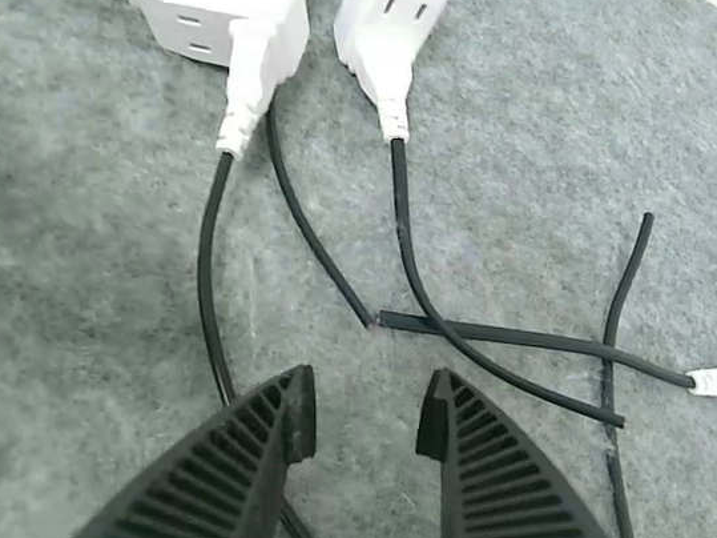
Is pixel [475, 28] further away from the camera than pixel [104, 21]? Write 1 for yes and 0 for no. 1
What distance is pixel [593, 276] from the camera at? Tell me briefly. Approximately 22.2 cm.
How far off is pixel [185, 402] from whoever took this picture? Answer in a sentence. I'd say 15.7 cm.
